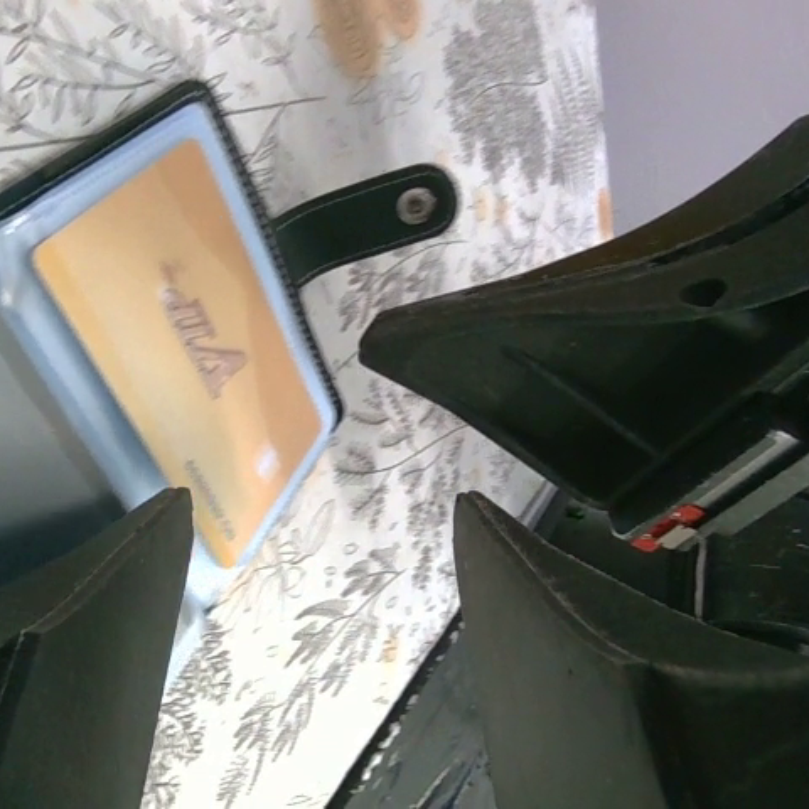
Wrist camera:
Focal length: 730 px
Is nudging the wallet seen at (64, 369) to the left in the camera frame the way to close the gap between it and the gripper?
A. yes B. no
B
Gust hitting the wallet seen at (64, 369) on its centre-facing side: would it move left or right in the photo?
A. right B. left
B
